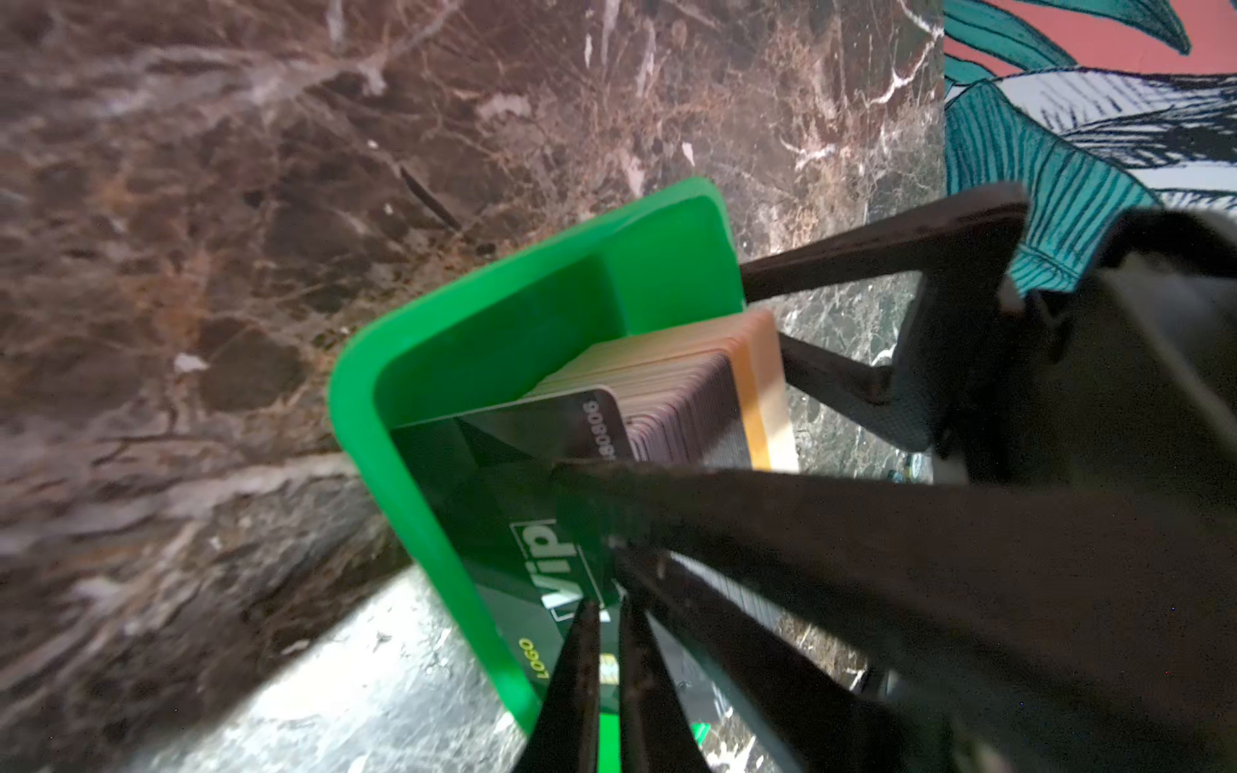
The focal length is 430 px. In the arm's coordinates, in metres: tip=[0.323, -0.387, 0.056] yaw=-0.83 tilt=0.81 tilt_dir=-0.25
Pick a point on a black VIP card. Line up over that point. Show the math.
Black VIP card: pixel (535, 556)
Going straight down, the gripper lands at: (601, 623)
Error right in the picture ≈ -0.008 m
Error up in the picture ≈ 0.012 m
Picture right, in the arm's axes = (cos(yaw), sin(yaw)) = (cos(-0.83), sin(-0.83)) = (0.675, -0.738)
Picture up, in the arm's axes = (-sin(yaw), cos(yaw)) = (0.738, 0.675)
Move = error right × picture right + error up × picture up = -0.008 × (0.675, -0.738) + 0.012 × (0.738, 0.675) = (0.003, 0.014) m
Goal = tip + move = (0.323, -0.387) + (0.003, 0.014) = (0.326, -0.373) m
Distance to move = √(0.003² + 0.014²) = 0.014 m
Lined up already (within 0.02 m)? 0.014 < 0.02, so yes
